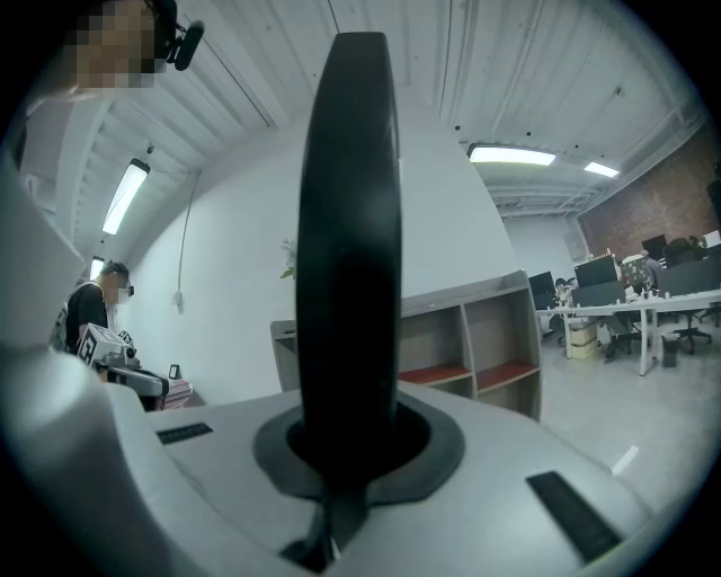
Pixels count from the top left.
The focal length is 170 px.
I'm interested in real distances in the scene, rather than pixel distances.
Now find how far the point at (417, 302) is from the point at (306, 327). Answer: Approx. 57.7cm.
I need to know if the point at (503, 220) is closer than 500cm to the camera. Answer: Yes.
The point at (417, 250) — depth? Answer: Approx. 62.5cm.
